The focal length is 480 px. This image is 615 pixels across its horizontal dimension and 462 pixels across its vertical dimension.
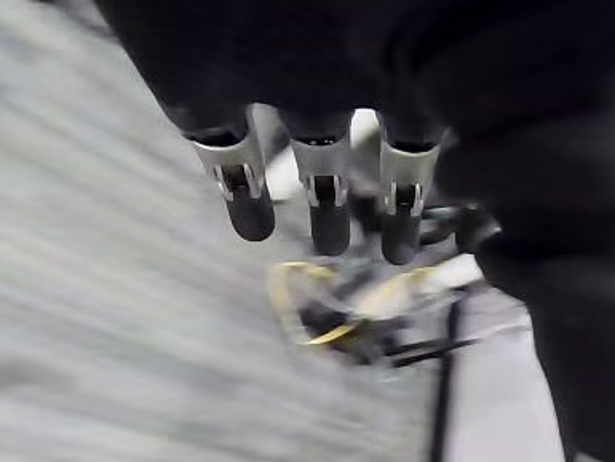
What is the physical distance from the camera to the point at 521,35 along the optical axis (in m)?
0.047

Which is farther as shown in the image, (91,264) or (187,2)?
(91,264)

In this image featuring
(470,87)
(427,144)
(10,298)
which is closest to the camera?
(470,87)

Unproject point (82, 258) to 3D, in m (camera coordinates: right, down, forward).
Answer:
(-0.265, 0.037, 0.626)

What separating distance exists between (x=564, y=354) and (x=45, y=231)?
653 millimetres

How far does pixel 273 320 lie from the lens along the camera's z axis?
0.712 meters

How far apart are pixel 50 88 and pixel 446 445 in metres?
0.783

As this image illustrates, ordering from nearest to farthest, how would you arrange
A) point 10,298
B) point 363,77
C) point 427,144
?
point 363,77
point 427,144
point 10,298

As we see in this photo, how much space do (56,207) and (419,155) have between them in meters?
0.605

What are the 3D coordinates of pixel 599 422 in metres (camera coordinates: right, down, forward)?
(0.040, 0.026, 0.057)

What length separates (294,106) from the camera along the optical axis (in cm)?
8.6

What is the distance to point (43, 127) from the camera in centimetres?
66.7

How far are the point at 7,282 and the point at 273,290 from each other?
314mm

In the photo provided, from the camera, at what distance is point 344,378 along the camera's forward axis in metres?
0.732

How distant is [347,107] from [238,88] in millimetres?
18

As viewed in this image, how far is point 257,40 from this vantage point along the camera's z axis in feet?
0.240

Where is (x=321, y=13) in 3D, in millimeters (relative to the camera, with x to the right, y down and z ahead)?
(2, -27, 66)

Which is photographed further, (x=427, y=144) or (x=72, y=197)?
(x=72, y=197)

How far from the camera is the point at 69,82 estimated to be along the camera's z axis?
2.313ft

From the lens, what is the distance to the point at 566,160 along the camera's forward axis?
0.157 feet

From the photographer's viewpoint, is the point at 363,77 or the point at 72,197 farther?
the point at 72,197

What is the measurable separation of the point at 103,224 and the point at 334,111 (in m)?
0.622

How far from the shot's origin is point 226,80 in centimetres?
8.3
